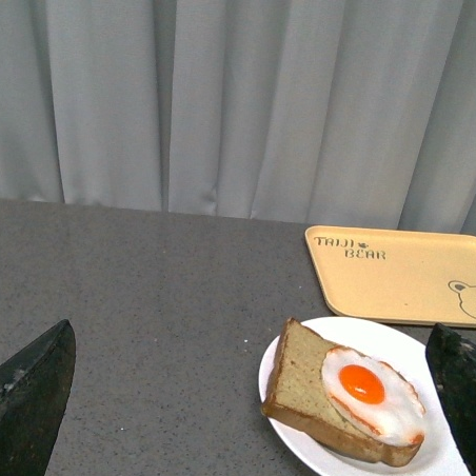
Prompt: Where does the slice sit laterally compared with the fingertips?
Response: Right 6.6cm.

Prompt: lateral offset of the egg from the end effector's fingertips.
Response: Right 13.4cm.

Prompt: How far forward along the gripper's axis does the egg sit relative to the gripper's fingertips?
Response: About 18.4cm.

